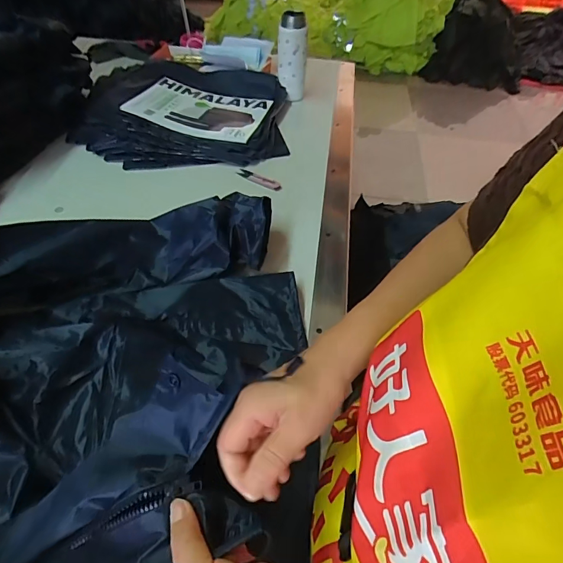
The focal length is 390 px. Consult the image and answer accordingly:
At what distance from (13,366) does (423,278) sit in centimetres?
43.7

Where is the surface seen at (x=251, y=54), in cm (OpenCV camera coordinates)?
(-7.8, -58.3, 100.2)

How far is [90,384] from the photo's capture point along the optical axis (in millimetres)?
453

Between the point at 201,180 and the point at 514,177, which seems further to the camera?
the point at 201,180

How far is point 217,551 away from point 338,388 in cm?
13.7

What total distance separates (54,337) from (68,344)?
0.020 m

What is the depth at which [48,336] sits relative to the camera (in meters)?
0.450

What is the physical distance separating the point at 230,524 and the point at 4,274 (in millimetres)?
395

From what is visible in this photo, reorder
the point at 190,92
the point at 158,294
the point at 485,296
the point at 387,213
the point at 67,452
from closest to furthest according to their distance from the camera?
the point at 485,296 < the point at 67,452 < the point at 158,294 < the point at 190,92 < the point at 387,213

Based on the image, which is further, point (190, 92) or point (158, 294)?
point (190, 92)

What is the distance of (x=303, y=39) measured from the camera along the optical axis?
87.1 cm

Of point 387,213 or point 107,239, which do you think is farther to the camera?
point 387,213

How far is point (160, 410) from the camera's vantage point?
1.058 ft

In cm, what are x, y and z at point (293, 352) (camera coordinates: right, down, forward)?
(1.6, 9.2, 50.5)

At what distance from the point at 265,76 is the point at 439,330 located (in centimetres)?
89.9

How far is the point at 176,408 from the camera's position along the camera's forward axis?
31.7cm

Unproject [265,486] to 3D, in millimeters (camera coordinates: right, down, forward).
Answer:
(-10, 132, 252)

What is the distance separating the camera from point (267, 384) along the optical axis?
0.903ft

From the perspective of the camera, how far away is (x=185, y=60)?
1.045 m

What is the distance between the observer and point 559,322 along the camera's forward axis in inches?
6.75

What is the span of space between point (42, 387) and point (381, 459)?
0.377 meters

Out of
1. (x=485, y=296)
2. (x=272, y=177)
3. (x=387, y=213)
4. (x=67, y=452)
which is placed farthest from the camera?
(x=387, y=213)

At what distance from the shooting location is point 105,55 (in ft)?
3.710
